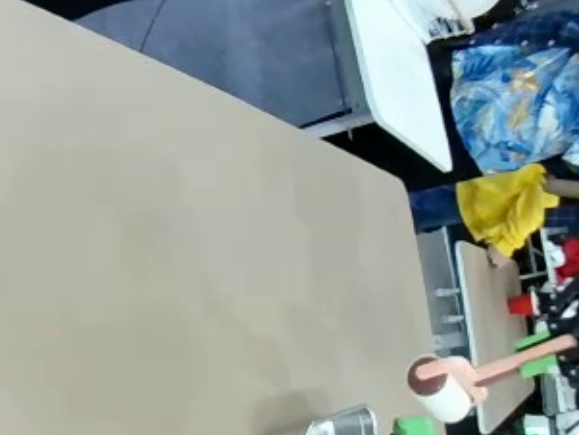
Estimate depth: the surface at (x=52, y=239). About 46.2 cm
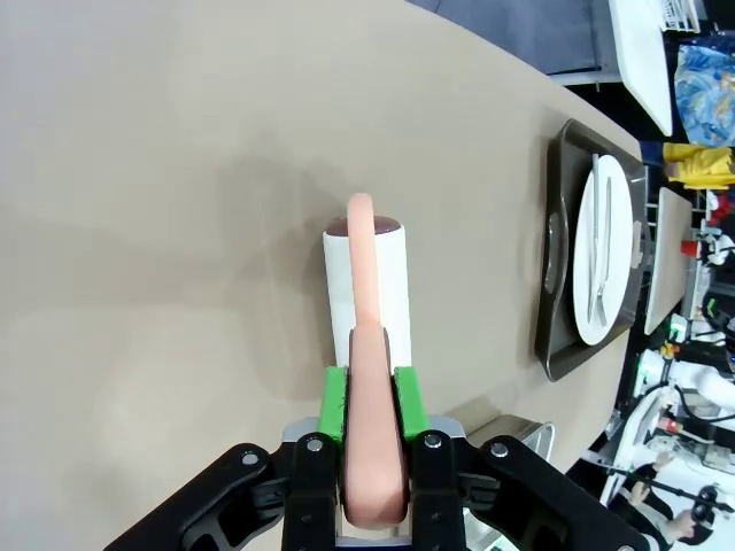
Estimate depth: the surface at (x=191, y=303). About 19.2 cm
